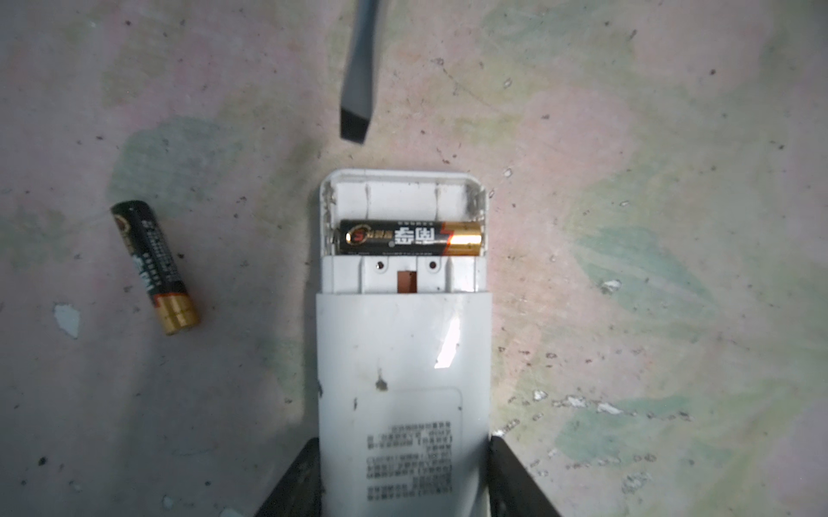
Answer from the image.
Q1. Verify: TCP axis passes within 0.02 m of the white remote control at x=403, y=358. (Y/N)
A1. N.

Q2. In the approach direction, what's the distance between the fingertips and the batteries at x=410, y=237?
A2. 2.2 cm.

